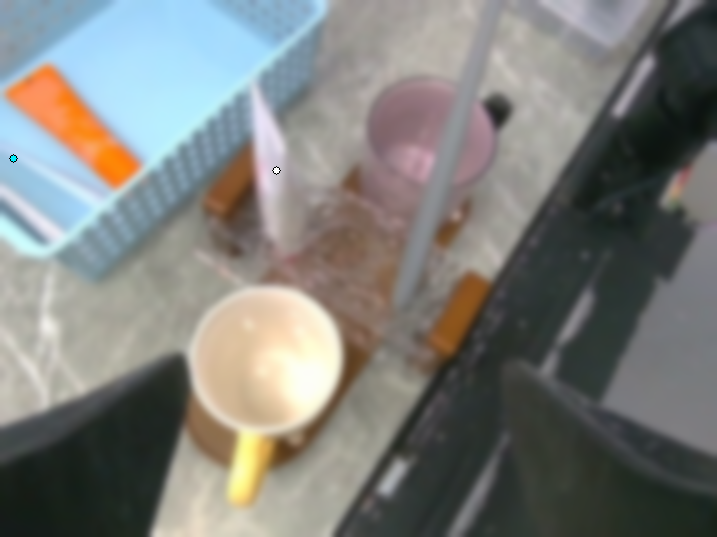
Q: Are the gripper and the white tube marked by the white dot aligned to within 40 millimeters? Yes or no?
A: No
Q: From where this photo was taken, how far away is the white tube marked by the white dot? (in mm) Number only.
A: 291
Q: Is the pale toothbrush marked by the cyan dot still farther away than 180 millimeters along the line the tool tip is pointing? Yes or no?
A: Yes
